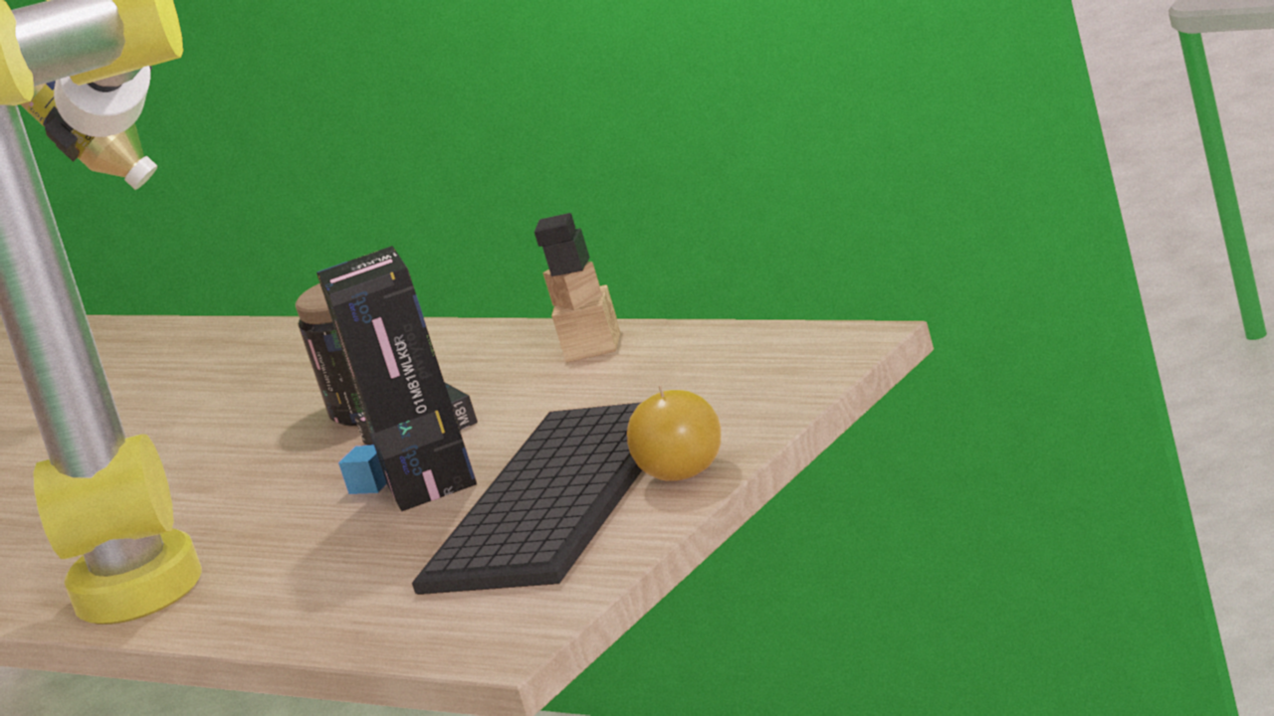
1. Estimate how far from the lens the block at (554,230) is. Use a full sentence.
From the lens, the block at (554,230) is about 2.98 meters away.
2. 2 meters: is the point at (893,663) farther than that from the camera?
Yes.
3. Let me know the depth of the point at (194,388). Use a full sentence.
From the lens, the point at (194,388) is about 3.23 meters away.
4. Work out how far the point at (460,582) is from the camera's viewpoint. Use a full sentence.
The point at (460,582) is at a depth of 2.63 meters.
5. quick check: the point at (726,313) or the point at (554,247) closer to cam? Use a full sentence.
Of the point at (726,313) and the point at (554,247), the lower depth value goes to the point at (554,247).
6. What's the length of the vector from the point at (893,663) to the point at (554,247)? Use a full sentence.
The estimated distance from the point at (554,247) to the point at (893,663) is 0.78 meters.
